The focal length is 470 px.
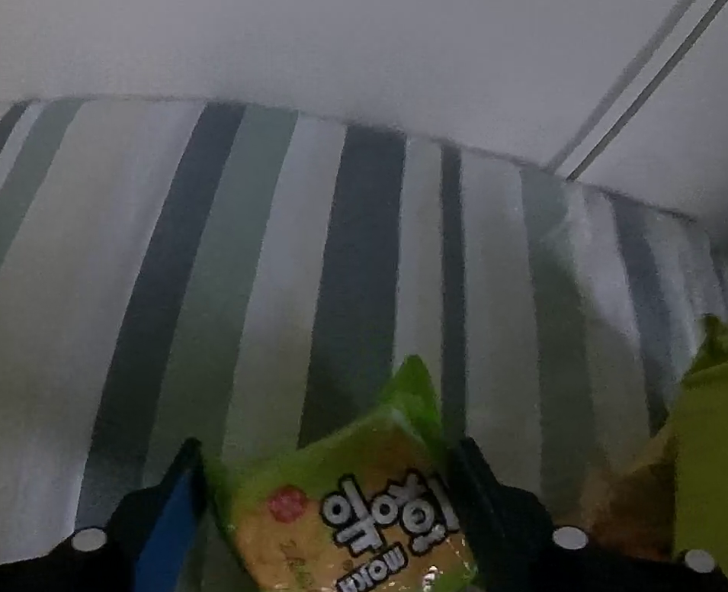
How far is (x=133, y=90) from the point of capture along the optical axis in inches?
6.63

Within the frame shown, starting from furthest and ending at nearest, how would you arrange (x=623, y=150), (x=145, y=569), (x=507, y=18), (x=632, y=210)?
(x=632, y=210), (x=623, y=150), (x=507, y=18), (x=145, y=569)

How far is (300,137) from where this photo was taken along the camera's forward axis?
186mm

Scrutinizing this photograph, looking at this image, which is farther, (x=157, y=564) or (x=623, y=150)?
(x=623, y=150)

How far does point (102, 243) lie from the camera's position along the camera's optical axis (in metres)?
0.14

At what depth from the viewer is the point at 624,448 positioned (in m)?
0.17

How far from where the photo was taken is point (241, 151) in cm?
17.4

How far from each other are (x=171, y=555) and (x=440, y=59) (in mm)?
188

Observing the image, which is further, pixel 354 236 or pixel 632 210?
pixel 632 210

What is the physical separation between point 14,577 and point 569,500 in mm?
177

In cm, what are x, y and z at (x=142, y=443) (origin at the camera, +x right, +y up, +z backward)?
(-6.4, -4.2, -12.1)

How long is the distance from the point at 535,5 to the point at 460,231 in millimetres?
99

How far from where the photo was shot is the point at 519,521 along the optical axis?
8.4cm

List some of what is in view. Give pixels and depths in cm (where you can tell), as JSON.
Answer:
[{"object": "striped tablecloth", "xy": [179, 286], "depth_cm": 14.4}, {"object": "small green snack packet", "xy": [354, 539]}]

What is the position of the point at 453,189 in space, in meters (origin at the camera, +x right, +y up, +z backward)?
(0.039, 0.047, -0.200)

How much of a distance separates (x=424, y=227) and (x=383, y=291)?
0.04m

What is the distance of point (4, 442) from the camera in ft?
0.34

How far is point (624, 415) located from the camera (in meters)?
0.18
